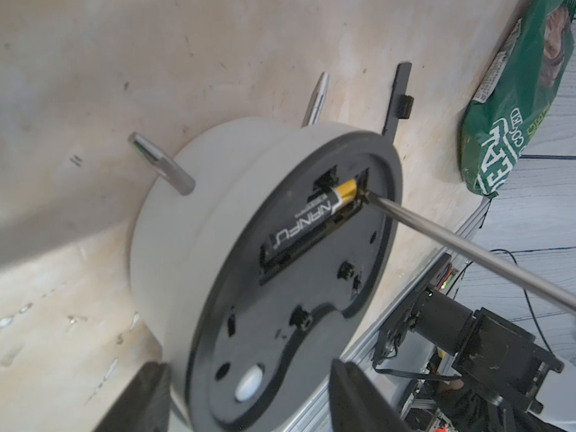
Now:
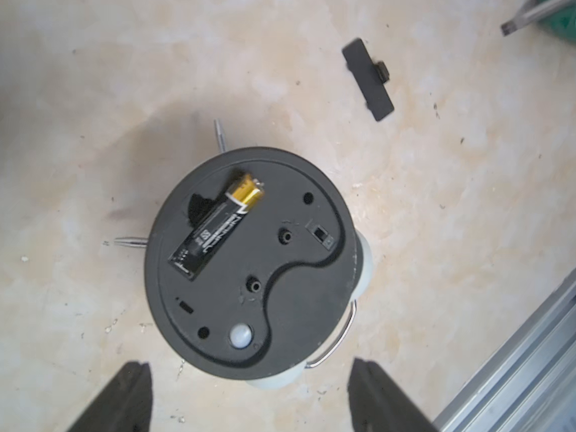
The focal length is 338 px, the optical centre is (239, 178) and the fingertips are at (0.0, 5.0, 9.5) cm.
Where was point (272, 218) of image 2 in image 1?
[347, 245]
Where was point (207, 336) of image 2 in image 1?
[222, 378]
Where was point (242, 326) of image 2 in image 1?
[256, 370]
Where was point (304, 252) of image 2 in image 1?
[341, 295]
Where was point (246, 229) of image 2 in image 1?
[328, 248]
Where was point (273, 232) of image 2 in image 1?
[339, 261]
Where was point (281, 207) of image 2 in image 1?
[358, 236]
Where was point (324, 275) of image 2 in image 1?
[342, 329]
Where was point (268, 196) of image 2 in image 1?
[360, 217]
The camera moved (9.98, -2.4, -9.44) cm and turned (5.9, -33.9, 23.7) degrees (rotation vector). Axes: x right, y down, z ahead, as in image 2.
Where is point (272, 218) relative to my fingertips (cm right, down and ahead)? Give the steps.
Same point in image 1: (347, 245)
Lens distortion: small
Without the rotation = (347, 245) rotated by (-5.9, 33.9, -23.7) degrees = (714, 193)
Shift in x = 714 − 272 = 442 px
Pixels from centre = 714 − 239 = 475 px
Depth = (focal length × move right − pixels from centre × move ahead) / shift = (338 × 9.98 − 475 × (-9.44)) / 442 = (3373.24 − (-4484)) / 442 = 7857.24 / 442 = 17.8 cm
Right of the camera = (x − centre x) × depth / focal length = (272 − 239) × 17.8 / 338 = 1.7 cm
Down from the camera = (y − centre y) × depth / focal length = (218 − 178) × 17.8 / 338 = 2.1 cm
Offset = (right, down, depth) − fingertips = (1.7, 2.1, 17.8) − (0.0, 5.0, 9.5) = (1.7, -2.9, 8.3) cm
Would the fingertips close on that exact spot? no
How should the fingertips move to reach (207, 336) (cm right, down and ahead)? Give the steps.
Same point in image 1: (222, 378)
Lens distortion: small
Without the rotation = (222, 378) rotated by (-5.9, 33.9, -23.7) degrees = (577, 427)
Shift in x = 577 − 207 = 370 px
Pixels from centre = 577 − 239 = 338 px
Depth = (focal length × move right − pixels from centre × move ahead) / shift = (338 × 9.98 − 338 × (-9.44)) / 370 = (3373.24 − (-3190.72)) / 370 = 6563.96 / 370 = 17.7 cm
Right of the camera ≈ -1.7 cm
Down from the camera ≈ 7.8 cm
Offset = (right, down, depth) − fingertips = (-1.7, 7.8, 17.7) − (0.0, 5.0, 9.5) = (-1.7, 2.8, 8.2) cm
Would the fingertips close on that exact spot? no
